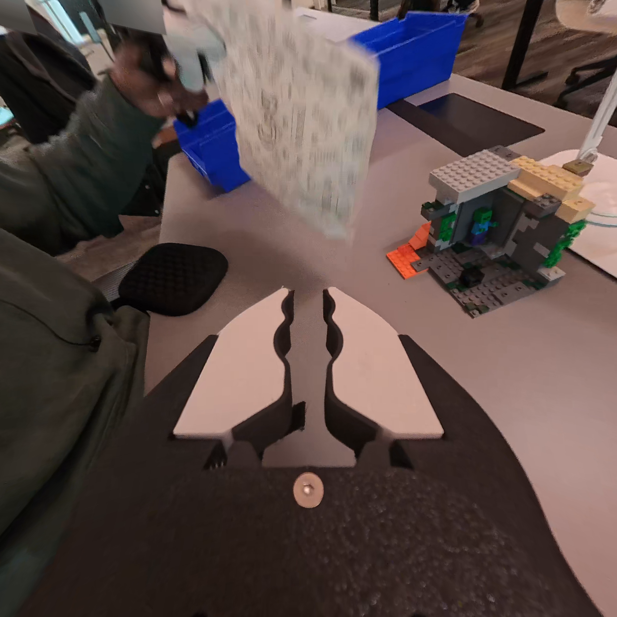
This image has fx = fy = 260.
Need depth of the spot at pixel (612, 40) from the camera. 202 cm
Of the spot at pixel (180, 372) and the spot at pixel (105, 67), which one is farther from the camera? the spot at pixel (105, 67)
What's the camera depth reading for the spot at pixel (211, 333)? 34 cm
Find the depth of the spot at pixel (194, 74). 26 cm
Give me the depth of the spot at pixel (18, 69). 86 cm
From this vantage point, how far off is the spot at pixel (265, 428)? 7 cm
